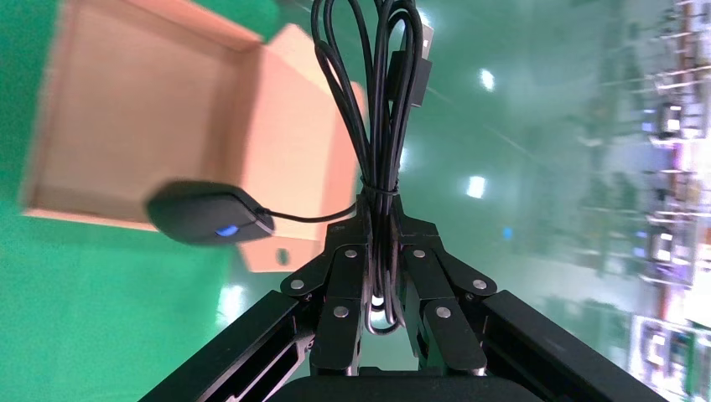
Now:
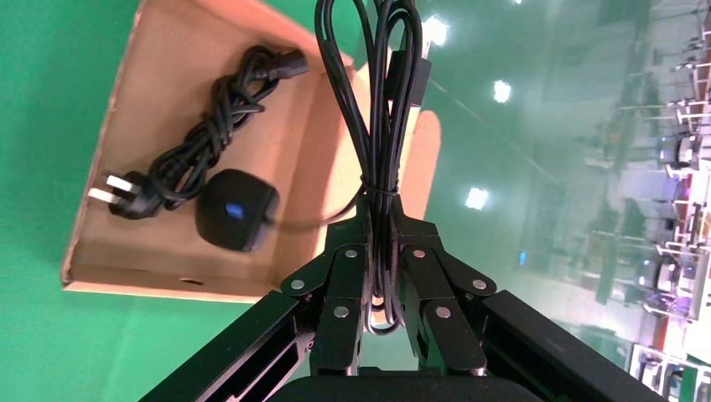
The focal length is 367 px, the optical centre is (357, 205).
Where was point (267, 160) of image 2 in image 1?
[201, 126]
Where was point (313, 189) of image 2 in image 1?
[241, 147]
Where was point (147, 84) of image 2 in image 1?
[88, 66]
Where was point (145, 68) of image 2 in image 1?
[85, 53]
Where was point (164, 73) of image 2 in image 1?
[102, 57]
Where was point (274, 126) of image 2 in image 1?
[204, 98]
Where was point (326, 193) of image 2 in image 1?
[250, 148]
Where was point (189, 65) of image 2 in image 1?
[123, 50]
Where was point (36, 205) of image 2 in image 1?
out of view
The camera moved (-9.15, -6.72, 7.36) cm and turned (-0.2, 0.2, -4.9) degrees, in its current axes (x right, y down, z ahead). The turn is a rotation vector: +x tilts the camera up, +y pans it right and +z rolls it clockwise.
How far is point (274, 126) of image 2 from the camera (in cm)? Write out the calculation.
Same point in image 1: (204, 98)
Lens distortion: small
Without the rotation = (204, 98) rotated by (0.2, -0.2, 4.9) degrees = (212, 84)
Disparity in x = 212 - 274 = -62 px
Pixels from centre = 212 - 357 = -145 px
Depth = (focal length * move right - pixels from centre * move ahead) / disparity = (367 * (-9.15) - (-145) * 7.36) / (-62) = (-3358.05 - (-1067.2)) / (-62) = -2290.85 / (-62) = 36.9 cm
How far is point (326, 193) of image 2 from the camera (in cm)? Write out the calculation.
Same point in image 1: (250, 148)
Lens distortion: small
Without the rotation = (250, 148) rotated by (0.2, -0.2, 4.9) degrees = (254, 138)
Disparity in x = 254 - 326 = -72 px
Pixels from centre = 254 - 357 = -103 px
Depth = (focal length * move right - pixels from centre * move ahead) / disparity = (367 * (-9.15) - (-103) * 7.36) / (-72) = (-3358.05 - (-758.08)) / (-72) = -2599.97 / (-72) = 36.1 cm
